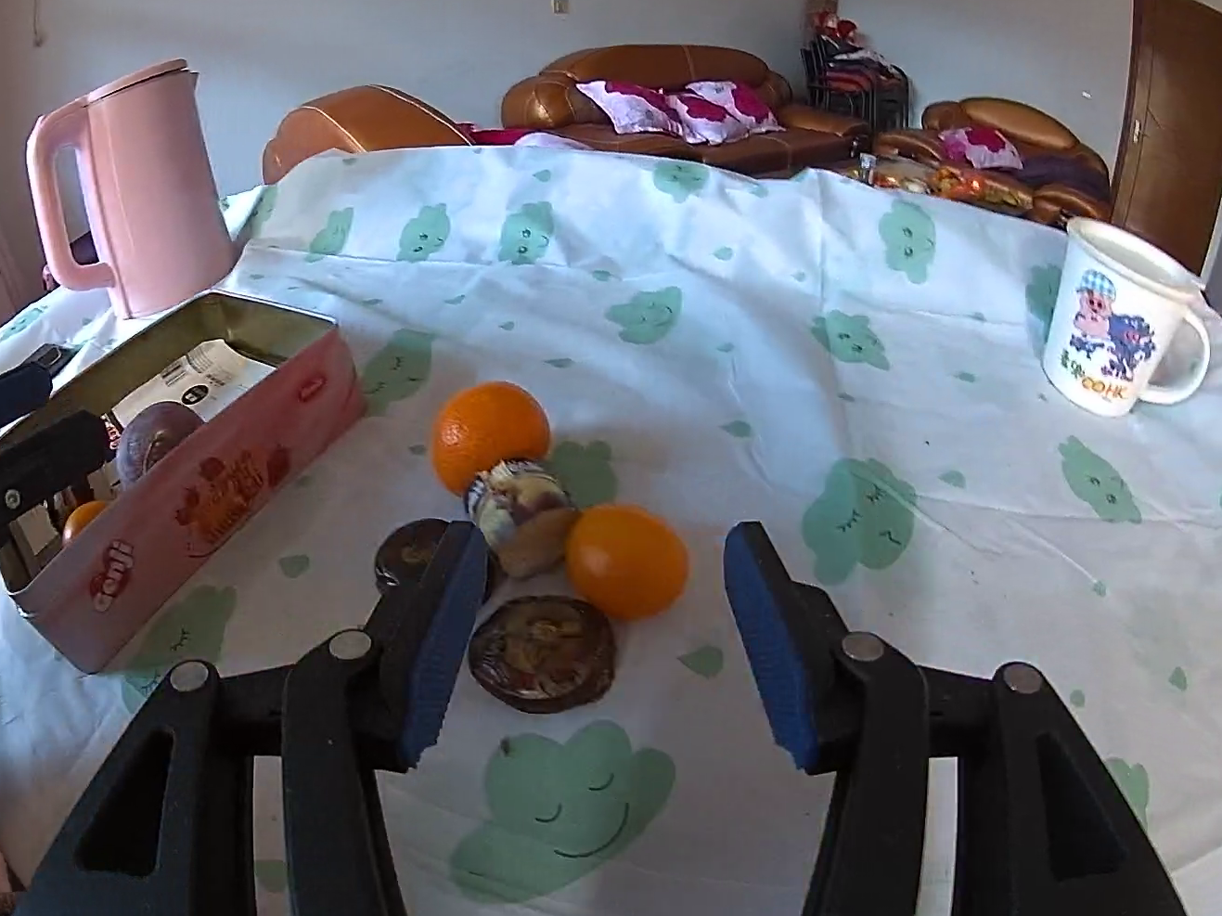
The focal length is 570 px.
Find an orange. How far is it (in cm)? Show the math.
Position in the image: (623, 559)
Endpoints: (573, 526), (678, 596)
Apparent span = √((678 − 573)² + (596 − 526)²) = 126 px
Real span ≈ 3.9 cm
Distance from the camera = focal length × real span / apparent span = 570 × 3.9 / 126 = 17.6 cm
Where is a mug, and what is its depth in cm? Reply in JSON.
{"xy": [1086, 366], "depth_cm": 24.4}
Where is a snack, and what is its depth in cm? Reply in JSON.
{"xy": [546, 651], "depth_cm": 14.3}
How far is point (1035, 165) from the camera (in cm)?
244.4
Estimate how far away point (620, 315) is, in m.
0.346
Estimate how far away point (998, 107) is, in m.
2.720
